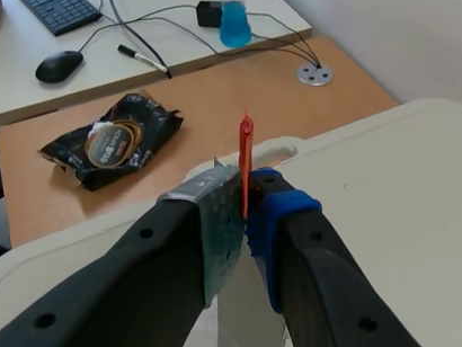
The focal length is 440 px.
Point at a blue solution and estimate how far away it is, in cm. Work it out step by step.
Pixel: (233, 21)
Edge pixels: (235, 1), (235, 46)
Span in the image = 46 - 1 = 45 px
Physical span ≈ 9.1 cm
Depth = focal length · physical span / span in the image = 440 · 9.1 / 45 = 89.0 cm
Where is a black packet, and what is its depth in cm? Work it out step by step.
Pixel: (108, 149)
Edge pixels: (72, 169), (167, 110)
Span in the image = √((167 - 72)² + (169 - 110)²) = 112 px
Physical span ≈ 18.1 cm
Depth = focal length · physical span / span in the image = 440 · 18.1 / 112 = 71.1 cm
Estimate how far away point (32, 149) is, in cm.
74.8
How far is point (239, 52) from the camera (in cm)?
94.7
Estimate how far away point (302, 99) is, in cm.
85.4
